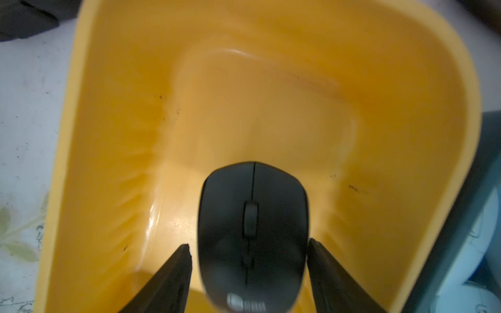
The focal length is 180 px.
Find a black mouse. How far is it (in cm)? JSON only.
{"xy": [253, 211], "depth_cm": 7.7}
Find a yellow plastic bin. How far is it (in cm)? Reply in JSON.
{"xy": [333, 90], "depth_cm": 12.7}
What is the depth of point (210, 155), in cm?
13.6
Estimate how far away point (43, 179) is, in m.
0.14
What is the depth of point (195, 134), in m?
0.13
